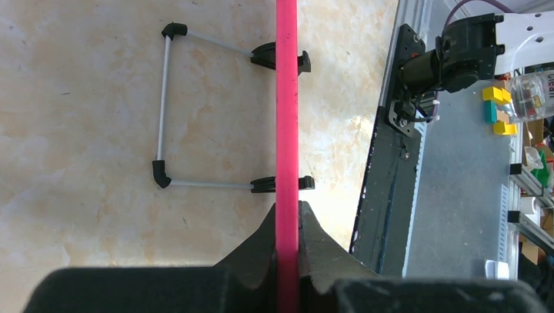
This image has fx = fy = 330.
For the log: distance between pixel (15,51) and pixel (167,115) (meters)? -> approximately 0.117 meters
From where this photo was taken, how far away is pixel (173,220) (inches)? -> approximately 12.1 inches
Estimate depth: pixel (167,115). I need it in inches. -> approximately 12.5 inches
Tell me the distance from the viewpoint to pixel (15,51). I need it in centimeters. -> approximately 25.4 centimeters
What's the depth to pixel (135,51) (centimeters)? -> approximately 30.7 centimeters
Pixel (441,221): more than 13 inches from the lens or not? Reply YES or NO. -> YES
